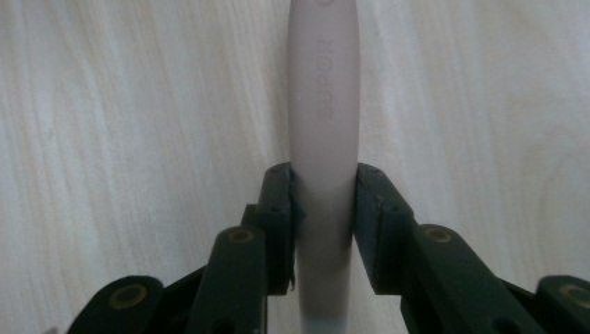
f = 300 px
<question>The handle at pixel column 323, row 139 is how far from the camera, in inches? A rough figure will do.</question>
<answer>About 3 inches from the camera.</answer>
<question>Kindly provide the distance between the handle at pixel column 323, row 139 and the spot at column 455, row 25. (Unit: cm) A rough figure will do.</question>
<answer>I'd say 9 centimetres.</answer>
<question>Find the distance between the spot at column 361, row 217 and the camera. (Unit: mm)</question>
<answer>The spot at column 361, row 217 sits about 89 millimetres away.</answer>
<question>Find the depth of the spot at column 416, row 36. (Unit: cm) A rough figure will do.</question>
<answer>Approximately 13 centimetres.</answer>
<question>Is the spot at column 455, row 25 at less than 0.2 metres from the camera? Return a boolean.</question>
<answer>true</answer>
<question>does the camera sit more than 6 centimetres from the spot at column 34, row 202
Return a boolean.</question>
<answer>true</answer>
